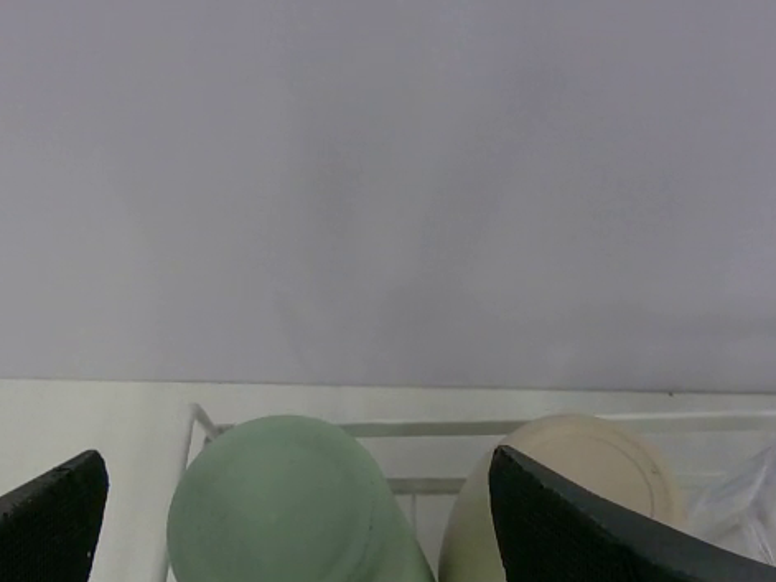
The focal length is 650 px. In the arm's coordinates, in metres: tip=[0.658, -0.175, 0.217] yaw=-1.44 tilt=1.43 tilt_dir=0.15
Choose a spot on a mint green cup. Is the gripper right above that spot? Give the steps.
Mint green cup: at (295, 553)
Going straight down, the gripper lands at: (306, 498)
Error right in the picture: about -0.003 m
Error up in the picture: about -0.015 m
Picture right, in the arm's axes = (cos(yaw), sin(yaw)) = (cos(-1.44), sin(-1.44)) = (0.130, -0.991)
Picture up, in the arm's axes = (-sin(yaw), cos(yaw)) = (0.991, 0.130)
Move = error right * picture right + error up * picture up = -0.003 * (0.130, -0.991) + (-0.015) * (0.991, 0.130) = (-0.015, 0.001) m
Goal = tip + move = (0.658, -0.175) + (-0.015, 0.001) = (0.643, -0.174) m
Distance to move = sqrt((-0.015)^2 + 0.001^2) = 0.015 m
Lined up (within 0.02 m)? 0.015 < 0.02, so yes
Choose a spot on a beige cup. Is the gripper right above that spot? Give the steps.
Beige cup: at (592, 452)
Going straight down, the gripper lands at: (306, 498)
Error right in the picture: about 0.080 m
Error up in the picture: about 0.017 m
Picture right, in the arm's axes = (cos(yaw), sin(yaw)) = (cos(-1.44), sin(-1.44)) = (0.130, -0.991)
Picture up, in the arm's axes = (-sin(yaw), cos(yaw)) = (0.991, 0.130)
Move = error right * picture right + error up * picture up = 0.080 * (0.130, -0.991) + 0.017 * (0.991, 0.130) = (0.027, -0.077) m
Goal = tip + move = (0.658, -0.175) + (0.027, -0.077) = (0.685, -0.252) m
Distance to move = sqrt(0.027^2 + (-0.077)^2) = 0.082 m
Lined up (within 0.02 m)? 0.082 >= 0.02, so no
